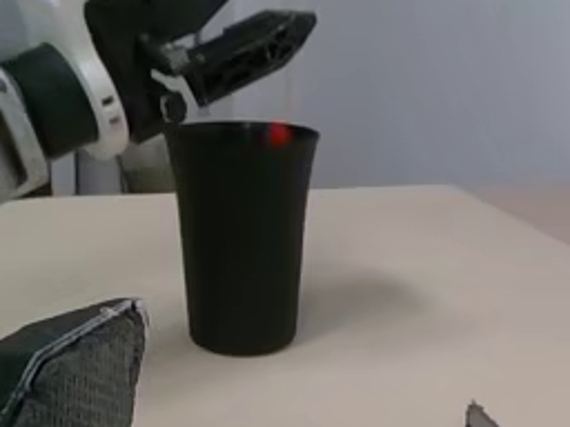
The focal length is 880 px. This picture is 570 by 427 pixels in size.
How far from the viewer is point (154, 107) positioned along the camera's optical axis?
1.356ft

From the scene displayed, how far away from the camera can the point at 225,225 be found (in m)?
0.450

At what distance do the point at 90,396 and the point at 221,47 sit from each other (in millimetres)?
352

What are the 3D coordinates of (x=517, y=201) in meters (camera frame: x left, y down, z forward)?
(-0.220, -0.012, 0.817)

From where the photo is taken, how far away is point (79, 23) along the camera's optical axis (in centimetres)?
37.8

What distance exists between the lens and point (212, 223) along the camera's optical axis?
45.2cm

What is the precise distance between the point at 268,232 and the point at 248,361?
0.237ft

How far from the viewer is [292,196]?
0.460 m

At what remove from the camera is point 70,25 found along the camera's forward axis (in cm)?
37.6

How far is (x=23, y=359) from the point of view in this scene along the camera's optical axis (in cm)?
7.6

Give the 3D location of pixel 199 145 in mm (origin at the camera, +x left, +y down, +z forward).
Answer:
(40, -32, 435)

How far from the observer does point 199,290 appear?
476 mm

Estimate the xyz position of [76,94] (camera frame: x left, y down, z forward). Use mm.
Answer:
(88, -51, 392)

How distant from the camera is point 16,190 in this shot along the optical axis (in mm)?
394
